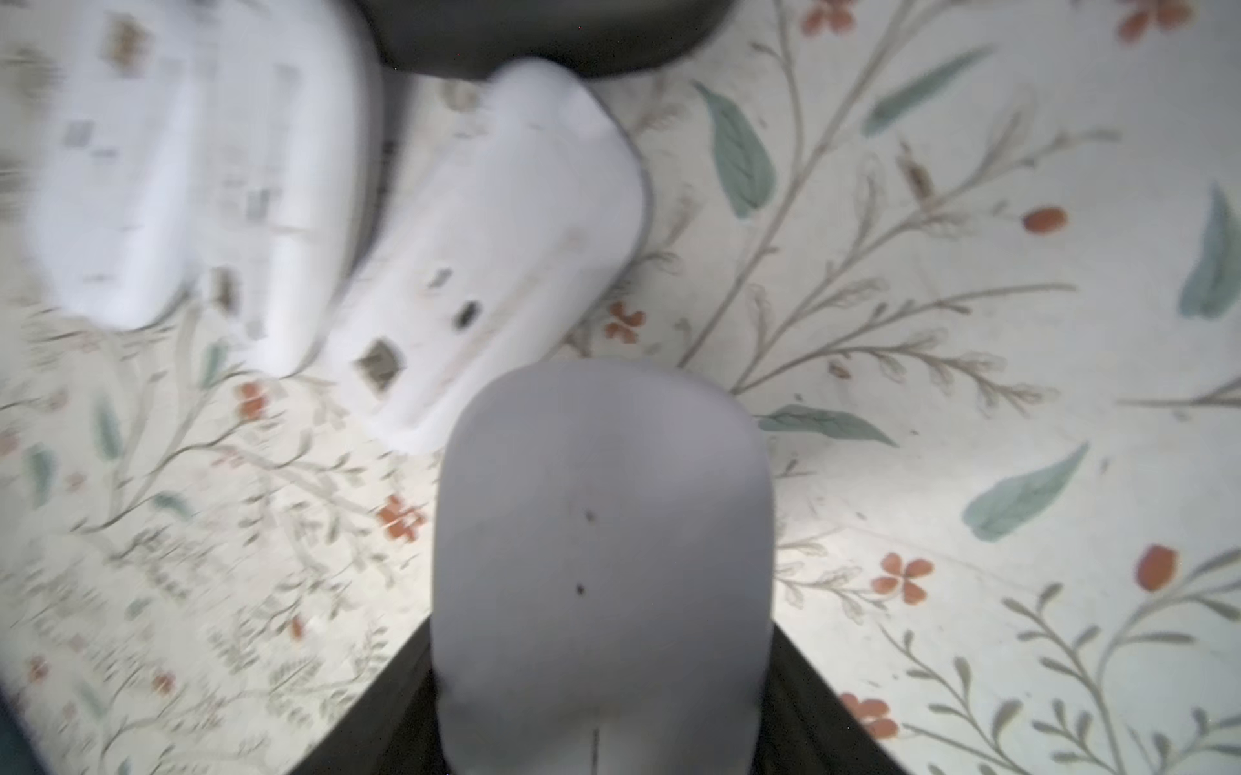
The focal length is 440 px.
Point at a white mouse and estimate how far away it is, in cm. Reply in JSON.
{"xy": [519, 230], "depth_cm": 10.8}
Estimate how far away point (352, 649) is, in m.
0.186
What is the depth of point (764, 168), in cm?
11.7
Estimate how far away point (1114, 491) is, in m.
0.108
